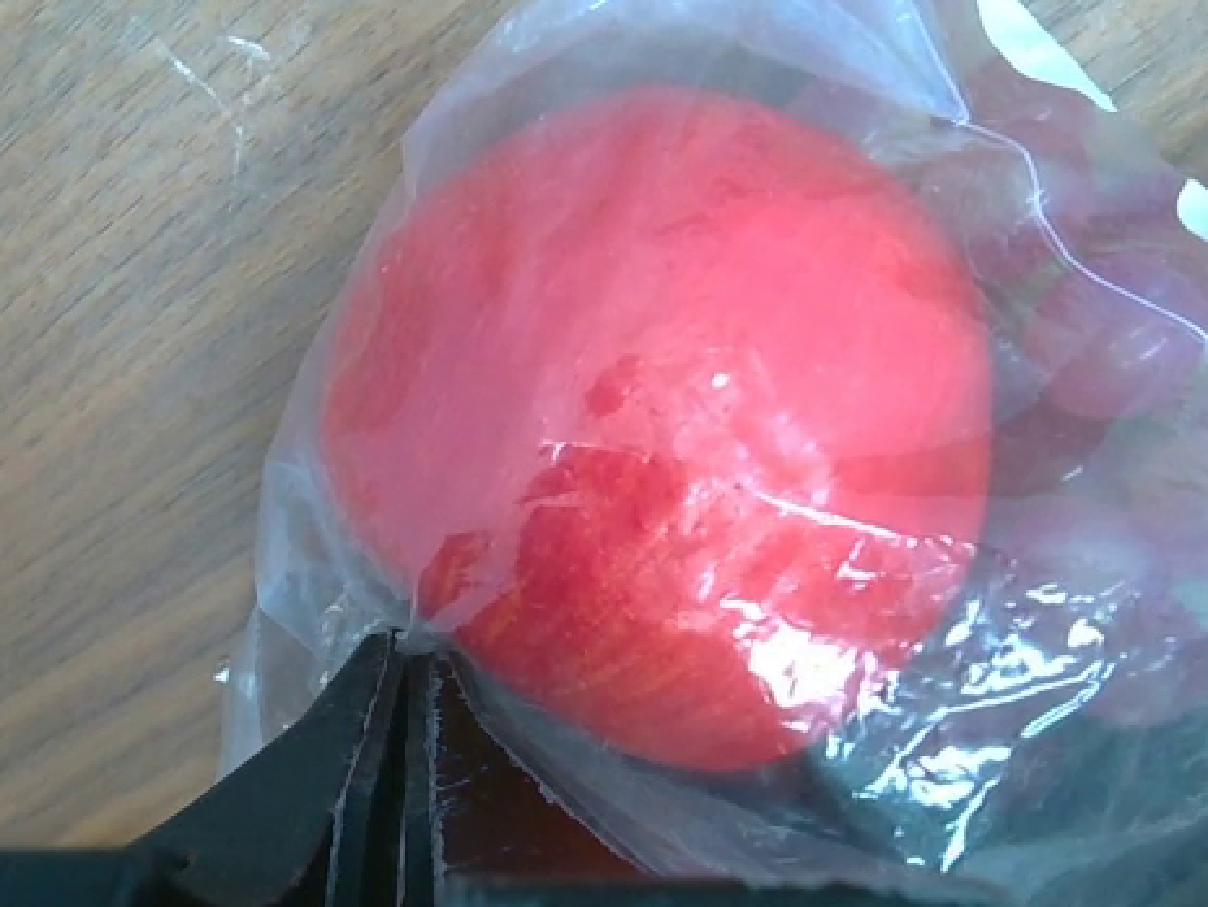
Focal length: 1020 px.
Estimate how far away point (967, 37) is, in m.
0.14
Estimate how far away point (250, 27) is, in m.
0.14
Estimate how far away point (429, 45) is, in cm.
14.3
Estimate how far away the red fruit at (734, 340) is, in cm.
11.3
